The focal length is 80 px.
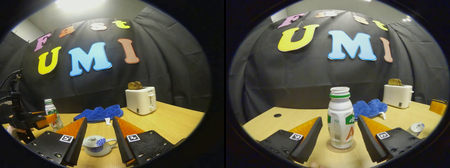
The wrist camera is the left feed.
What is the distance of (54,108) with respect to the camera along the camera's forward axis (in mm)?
219

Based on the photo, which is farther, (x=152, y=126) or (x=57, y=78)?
(x=57, y=78)

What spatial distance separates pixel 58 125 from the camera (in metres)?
0.204

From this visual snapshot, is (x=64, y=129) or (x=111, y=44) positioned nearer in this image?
(x=64, y=129)

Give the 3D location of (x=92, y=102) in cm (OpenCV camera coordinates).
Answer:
(-15.7, 17.2, 58.1)

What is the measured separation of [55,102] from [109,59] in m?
0.688

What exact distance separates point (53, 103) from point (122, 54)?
2.809ft

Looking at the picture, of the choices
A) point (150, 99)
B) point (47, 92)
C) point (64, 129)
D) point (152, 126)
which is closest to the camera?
point (64, 129)

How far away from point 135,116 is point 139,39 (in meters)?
0.919

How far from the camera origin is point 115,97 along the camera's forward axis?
611mm

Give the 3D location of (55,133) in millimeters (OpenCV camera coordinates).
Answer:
(-64, 69, 51)

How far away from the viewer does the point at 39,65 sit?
0.508 m

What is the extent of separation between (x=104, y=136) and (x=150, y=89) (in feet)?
1.116

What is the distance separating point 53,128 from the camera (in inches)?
7.47

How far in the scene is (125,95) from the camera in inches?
24.57

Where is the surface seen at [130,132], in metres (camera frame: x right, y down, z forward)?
(0.031, 0.076, 0.083)

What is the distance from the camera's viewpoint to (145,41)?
66.4 centimetres

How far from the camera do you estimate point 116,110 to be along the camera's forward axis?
0.448m

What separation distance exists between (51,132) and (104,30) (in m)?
1.053

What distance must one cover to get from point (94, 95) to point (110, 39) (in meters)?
0.675

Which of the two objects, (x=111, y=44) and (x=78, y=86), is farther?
(x=111, y=44)

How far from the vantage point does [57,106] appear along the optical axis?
52.9 centimetres

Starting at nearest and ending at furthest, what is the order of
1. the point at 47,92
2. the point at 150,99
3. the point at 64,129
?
the point at 64,129 < the point at 150,99 < the point at 47,92
